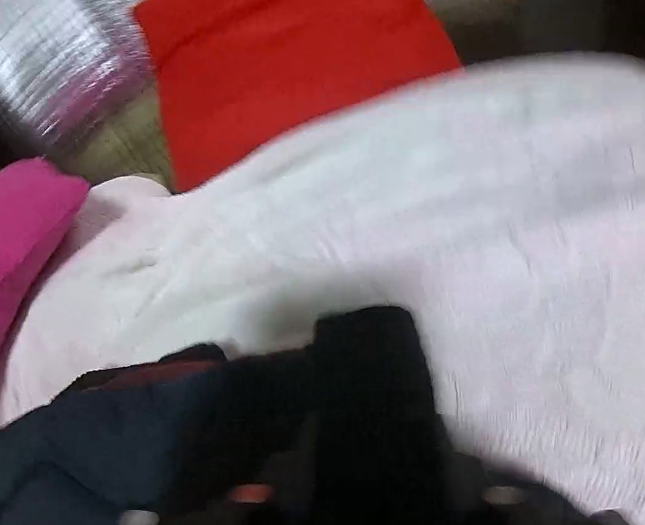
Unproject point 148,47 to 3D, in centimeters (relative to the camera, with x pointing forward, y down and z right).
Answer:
(49.6, -35.3, -28.6)

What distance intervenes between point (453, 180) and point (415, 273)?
7.9 centimetres

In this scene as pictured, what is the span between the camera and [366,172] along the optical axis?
0.276 m

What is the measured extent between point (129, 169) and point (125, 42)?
28.5 centimetres

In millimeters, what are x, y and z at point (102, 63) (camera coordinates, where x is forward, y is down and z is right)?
(556, -386, -419)

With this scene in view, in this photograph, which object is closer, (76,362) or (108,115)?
(76,362)

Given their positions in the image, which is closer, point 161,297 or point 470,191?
point 470,191

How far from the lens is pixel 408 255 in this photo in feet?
0.678

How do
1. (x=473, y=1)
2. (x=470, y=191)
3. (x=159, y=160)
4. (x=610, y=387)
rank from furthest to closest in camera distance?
(x=159, y=160) → (x=473, y=1) → (x=470, y=191) → (x=610, y=387)

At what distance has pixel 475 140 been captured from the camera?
0.254 meters

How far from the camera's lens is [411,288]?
0.192m

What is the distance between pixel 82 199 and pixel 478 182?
0.327 metres

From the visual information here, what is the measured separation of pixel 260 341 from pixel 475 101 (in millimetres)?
263

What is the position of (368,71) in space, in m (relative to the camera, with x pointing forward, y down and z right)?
(0.404, -0.226, 0.047)

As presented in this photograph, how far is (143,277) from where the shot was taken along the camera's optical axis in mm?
329

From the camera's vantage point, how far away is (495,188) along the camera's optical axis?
0.703 ft

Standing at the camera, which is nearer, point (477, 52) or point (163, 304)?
point (163, 304)

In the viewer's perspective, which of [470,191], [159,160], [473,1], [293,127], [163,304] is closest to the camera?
[470,191]

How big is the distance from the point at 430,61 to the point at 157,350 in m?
0.420

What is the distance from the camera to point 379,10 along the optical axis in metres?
0.398

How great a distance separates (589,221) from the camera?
0.562ft

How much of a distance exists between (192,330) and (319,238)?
0.106m

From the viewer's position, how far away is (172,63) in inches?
18.69
